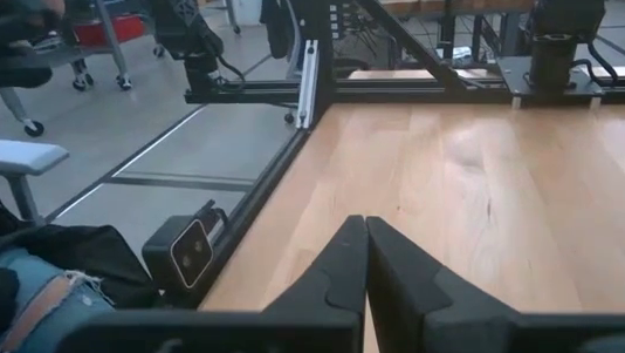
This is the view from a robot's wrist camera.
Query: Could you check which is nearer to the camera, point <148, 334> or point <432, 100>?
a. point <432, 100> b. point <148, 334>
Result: b
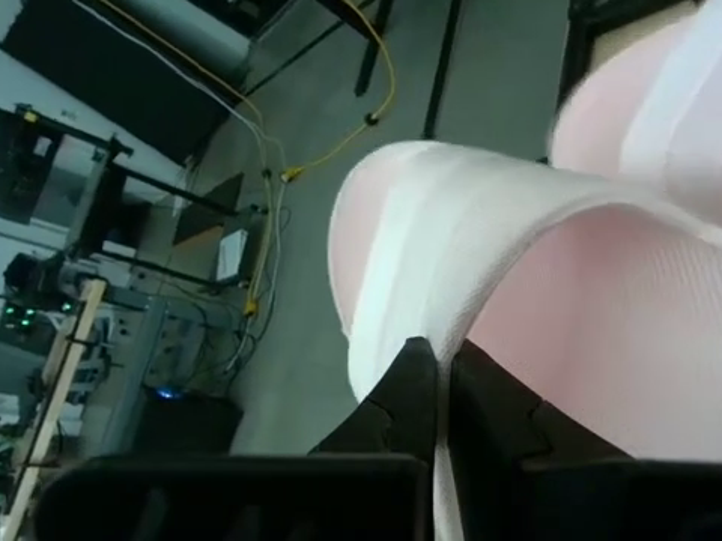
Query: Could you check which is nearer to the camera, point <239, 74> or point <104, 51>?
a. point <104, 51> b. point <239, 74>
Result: a
